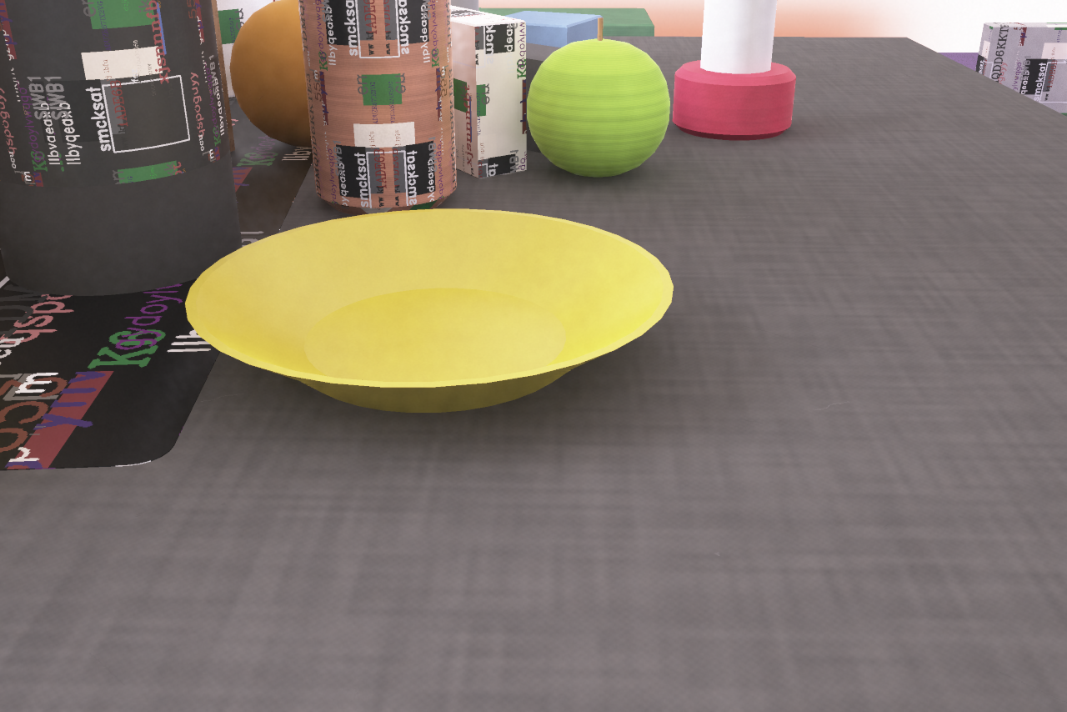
Estimate the distance that separates the plate at pixel [429, 305] and pixel [774, 109]. Measure in cm.
approximately 30.6 cm
I'm wondering how far pixel [409, 53] is from pixel [467, 559]. Measure in cm.
approximately 26.0 cm
Checking: how far is the plate at pixel [429, 305] from my camera right now? Measure in cm.
approximately 35.0 cm
